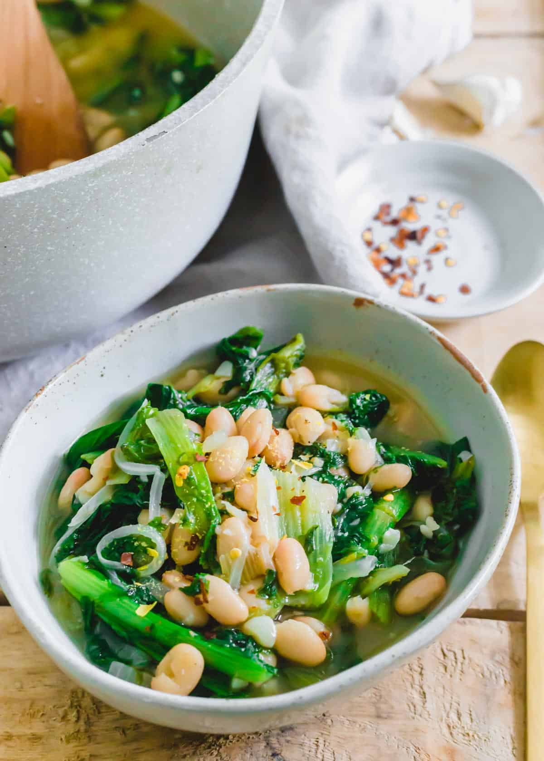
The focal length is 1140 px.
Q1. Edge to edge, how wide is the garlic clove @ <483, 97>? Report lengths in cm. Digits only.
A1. 2.1

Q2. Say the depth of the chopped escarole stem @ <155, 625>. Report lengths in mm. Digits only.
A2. 287

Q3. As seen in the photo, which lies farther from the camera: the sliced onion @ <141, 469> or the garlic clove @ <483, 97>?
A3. garlic clove

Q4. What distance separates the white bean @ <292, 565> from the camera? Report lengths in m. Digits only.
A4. 0.290

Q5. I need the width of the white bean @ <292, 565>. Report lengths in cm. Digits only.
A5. 0.8

